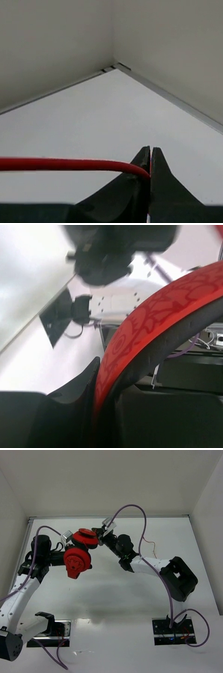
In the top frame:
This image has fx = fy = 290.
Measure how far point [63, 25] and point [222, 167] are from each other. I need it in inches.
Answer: Roughly 17.7 in
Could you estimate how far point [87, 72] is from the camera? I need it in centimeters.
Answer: Roughly 77.2 cm
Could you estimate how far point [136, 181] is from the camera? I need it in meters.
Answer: Roughly 0.100 m
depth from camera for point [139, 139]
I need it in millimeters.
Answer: Roughly 541 mm
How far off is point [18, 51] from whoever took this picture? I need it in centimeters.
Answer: Roughly 63.8 cm
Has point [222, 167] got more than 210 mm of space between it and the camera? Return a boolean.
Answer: True
